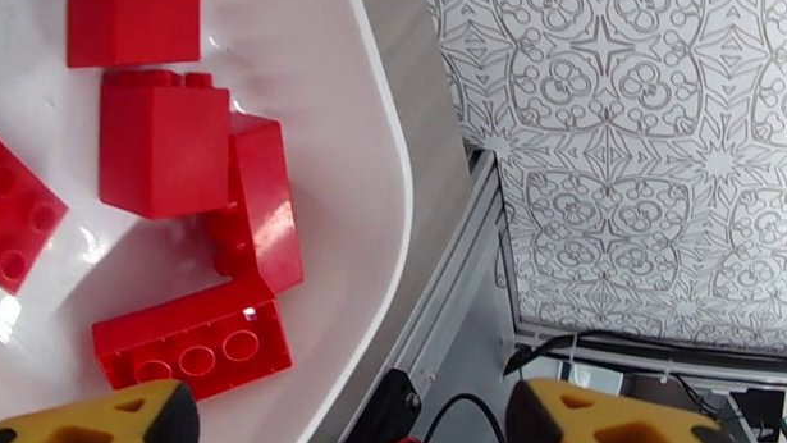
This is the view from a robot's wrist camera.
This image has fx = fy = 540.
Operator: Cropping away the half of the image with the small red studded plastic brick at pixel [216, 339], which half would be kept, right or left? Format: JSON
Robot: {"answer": "right"}
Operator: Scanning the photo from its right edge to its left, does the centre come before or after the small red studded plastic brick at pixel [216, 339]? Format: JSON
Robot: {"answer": "before"}
